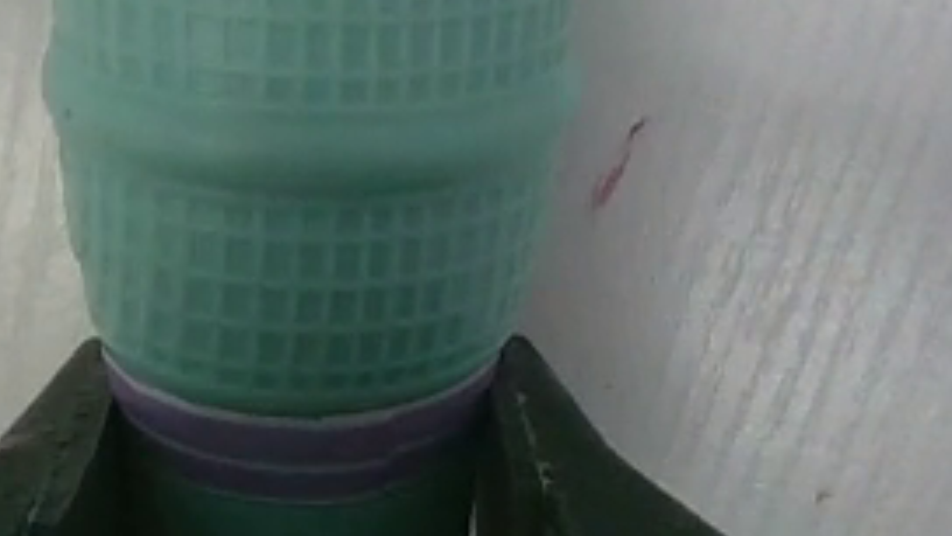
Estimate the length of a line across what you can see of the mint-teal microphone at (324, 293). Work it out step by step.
Actual size ≈ 3.6 cm
Endpoints: (85, 285), (518, 300)
Size in pixels = √((518 − 85)² + (300 − 285)²) = 433 px
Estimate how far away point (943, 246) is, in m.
0.142
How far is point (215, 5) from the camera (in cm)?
9.6
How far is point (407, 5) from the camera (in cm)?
9.7
